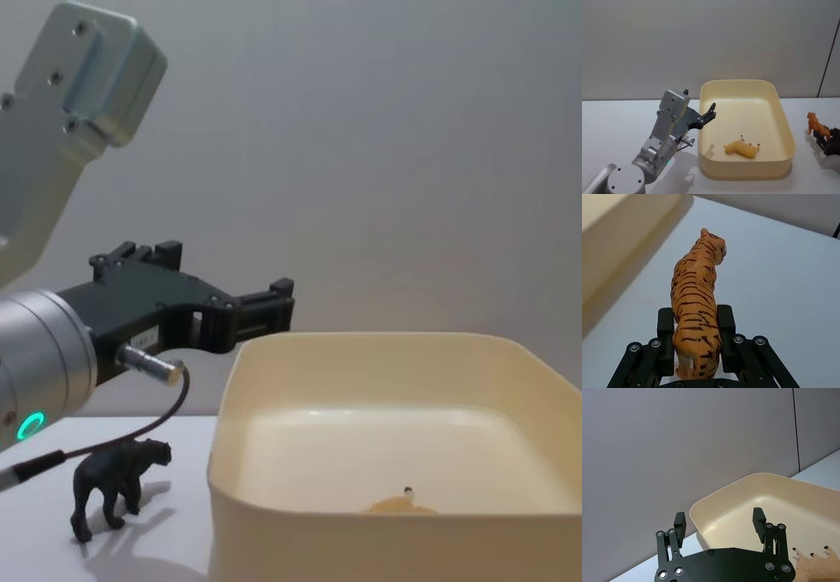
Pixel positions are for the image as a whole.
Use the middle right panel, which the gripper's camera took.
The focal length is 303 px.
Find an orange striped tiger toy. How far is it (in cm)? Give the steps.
Location: (696, 299)
Endpoints: (671, 302), (716, 305)
Span in the image = sqrt((716 - 671)**2 + (305 - 302)**2) = 45 px
Physical span ~ 2.5 cm
Depth = focal length * physical span / span in the image = 303 * 2.5 / 45 = 16.8 cm
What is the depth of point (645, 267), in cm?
28.9
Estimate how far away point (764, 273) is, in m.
0.30
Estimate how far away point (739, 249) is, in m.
0.33
